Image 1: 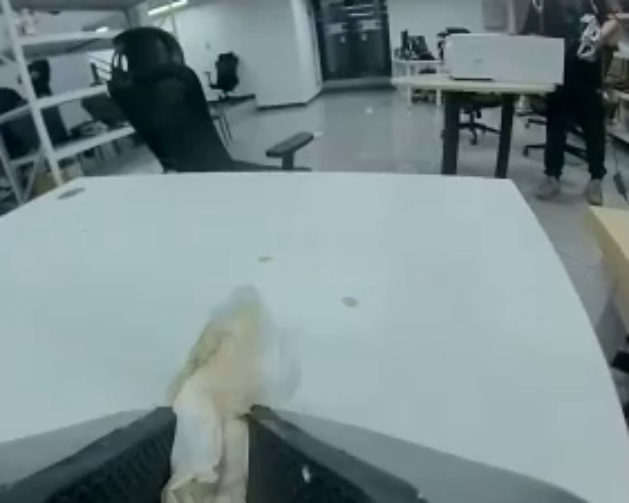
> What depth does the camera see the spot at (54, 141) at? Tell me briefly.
1935 millimeters, roughly.
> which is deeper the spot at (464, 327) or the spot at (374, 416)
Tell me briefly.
Probably the spot at (464, 327).
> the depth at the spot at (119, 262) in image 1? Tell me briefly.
Close to 294 millimeters.
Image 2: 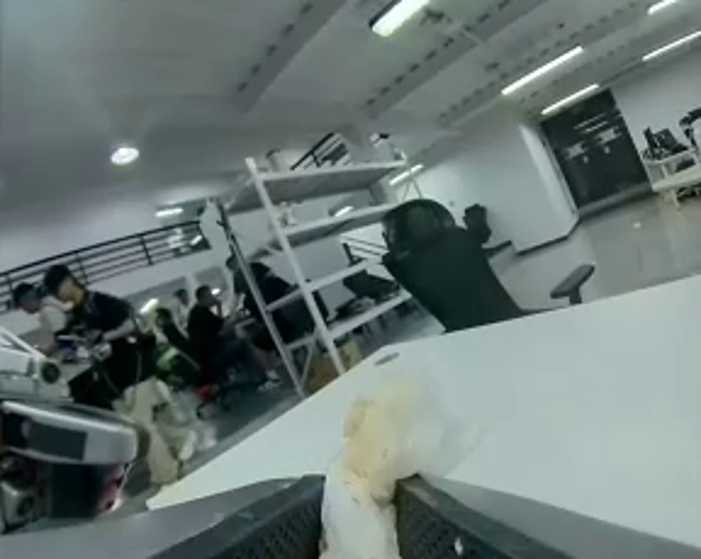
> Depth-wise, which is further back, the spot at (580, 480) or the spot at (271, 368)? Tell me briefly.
The spot at (271, 368).
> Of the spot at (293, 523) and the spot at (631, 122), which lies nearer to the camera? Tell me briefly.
The spot at (293, 523), I think.
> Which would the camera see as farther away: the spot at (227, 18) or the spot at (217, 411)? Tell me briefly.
the spot at (217, 411)
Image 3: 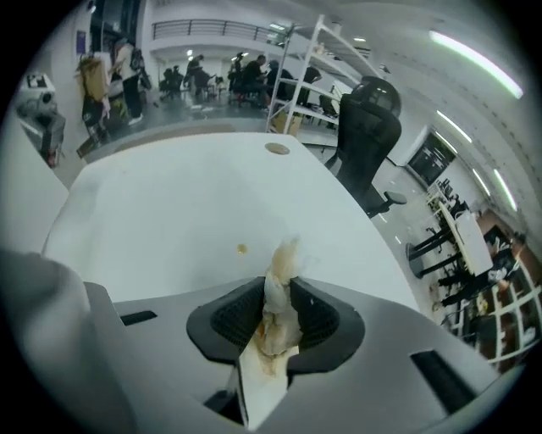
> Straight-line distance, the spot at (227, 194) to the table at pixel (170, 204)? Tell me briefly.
My estimate is 75 millimeters.
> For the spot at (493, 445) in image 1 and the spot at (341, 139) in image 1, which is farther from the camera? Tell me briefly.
The spot at (341, 139) in image 1 is farther.
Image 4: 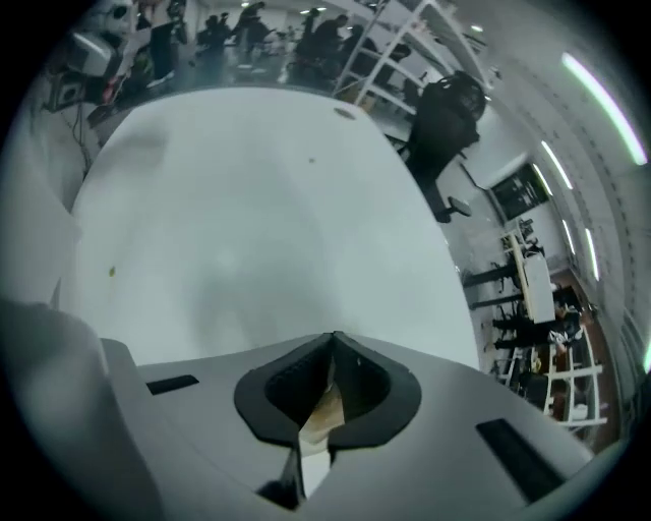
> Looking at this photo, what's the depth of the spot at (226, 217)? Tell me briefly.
It's 131 millimeters away.
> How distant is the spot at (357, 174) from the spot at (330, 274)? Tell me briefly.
Around 166 millimeters, point to point.
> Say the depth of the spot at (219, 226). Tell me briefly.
Maybe 126 millimeters.
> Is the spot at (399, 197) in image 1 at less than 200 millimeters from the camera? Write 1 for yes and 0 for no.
0
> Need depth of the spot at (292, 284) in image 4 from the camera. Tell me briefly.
About 136 millimeters from the camera.
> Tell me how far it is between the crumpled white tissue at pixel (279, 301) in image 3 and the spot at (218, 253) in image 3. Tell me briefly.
It comes to 72 millimeters.
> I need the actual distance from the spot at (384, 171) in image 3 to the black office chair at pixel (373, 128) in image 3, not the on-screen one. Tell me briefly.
Approximately 3841 millimeters.
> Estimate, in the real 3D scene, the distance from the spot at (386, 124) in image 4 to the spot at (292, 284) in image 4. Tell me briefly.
Estimated: 2947 millimeters.
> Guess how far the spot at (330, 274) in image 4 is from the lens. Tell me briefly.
The depth is 152 millimeters.
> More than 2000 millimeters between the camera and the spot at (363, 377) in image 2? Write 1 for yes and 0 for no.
0
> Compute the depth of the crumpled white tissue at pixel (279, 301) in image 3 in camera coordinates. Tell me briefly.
Roughly 97 millimeters.
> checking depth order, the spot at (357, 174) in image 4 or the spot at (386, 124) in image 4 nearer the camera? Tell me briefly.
The spot at (357, 174) in image 4 is the nearer one.
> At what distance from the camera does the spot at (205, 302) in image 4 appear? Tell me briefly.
Looks like 104 millimeters.
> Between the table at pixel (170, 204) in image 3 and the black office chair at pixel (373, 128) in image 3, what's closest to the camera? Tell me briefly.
The table.
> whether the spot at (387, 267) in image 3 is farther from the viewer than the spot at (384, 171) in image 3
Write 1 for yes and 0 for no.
0
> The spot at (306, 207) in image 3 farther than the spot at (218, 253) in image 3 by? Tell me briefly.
That's about 64 millimeters.
